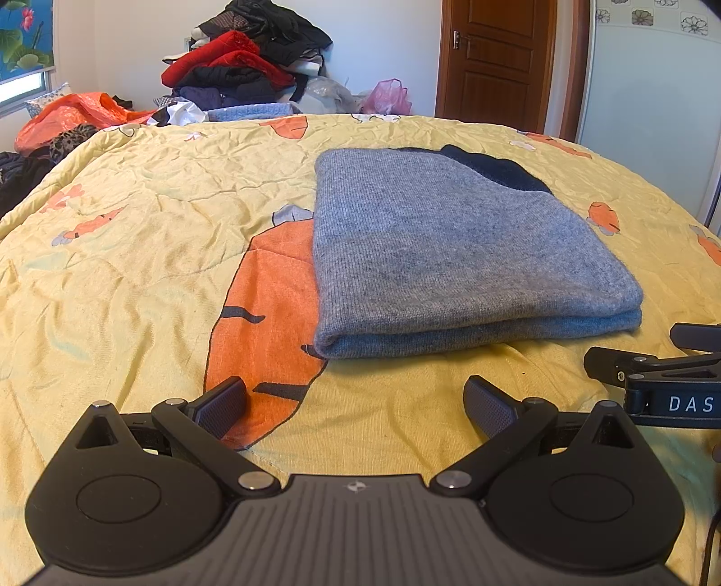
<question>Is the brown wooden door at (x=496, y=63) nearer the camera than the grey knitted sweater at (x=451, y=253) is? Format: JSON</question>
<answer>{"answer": false}</answer>
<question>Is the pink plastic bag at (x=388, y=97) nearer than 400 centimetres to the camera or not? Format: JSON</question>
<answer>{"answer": true}</answer>
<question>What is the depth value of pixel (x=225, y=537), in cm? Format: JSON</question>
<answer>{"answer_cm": 4.2}</answer>
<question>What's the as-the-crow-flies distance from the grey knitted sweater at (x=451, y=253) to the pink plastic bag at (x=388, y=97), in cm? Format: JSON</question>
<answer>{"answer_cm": 198.3}</answer>
